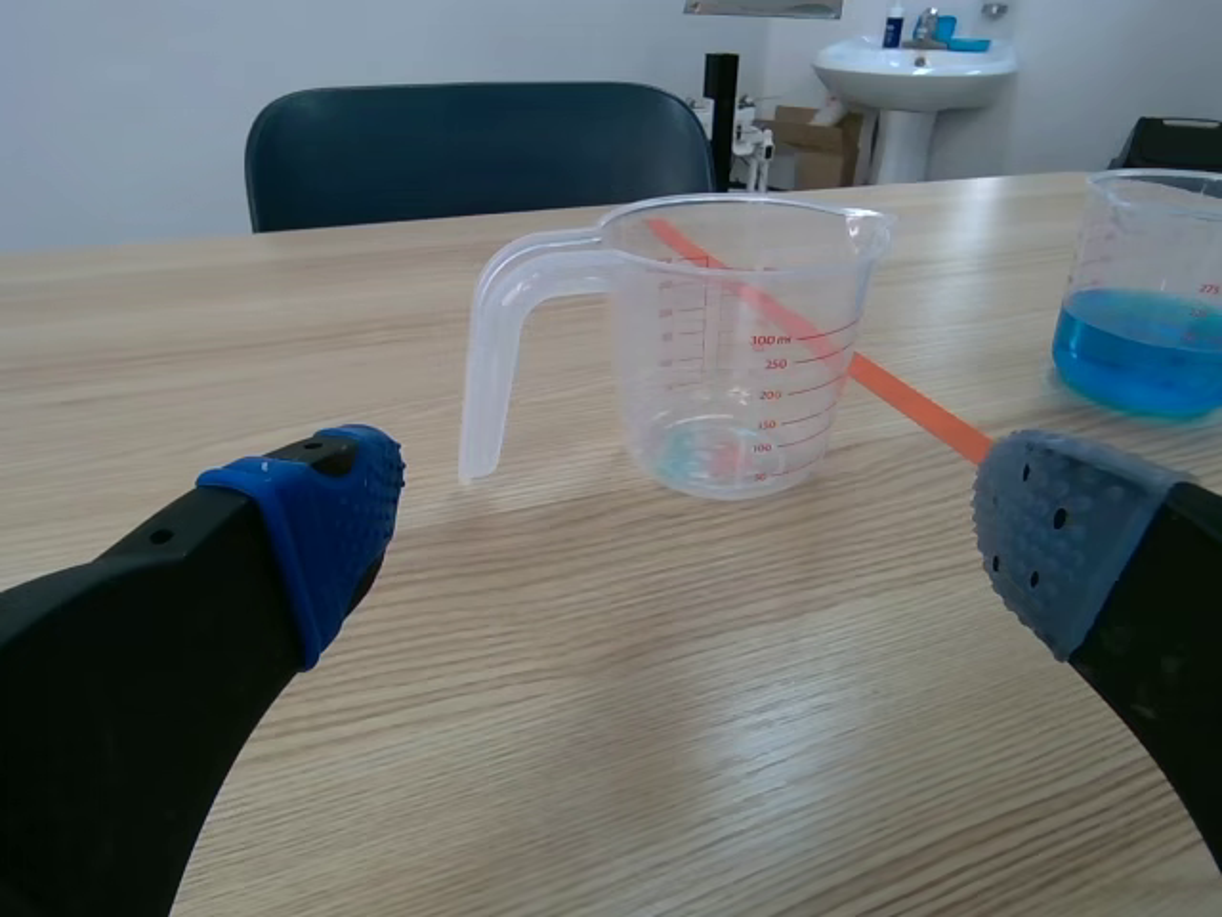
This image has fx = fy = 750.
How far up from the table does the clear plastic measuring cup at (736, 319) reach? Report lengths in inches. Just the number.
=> 3.4
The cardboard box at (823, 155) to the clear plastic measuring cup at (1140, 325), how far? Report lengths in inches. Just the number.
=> 84.8
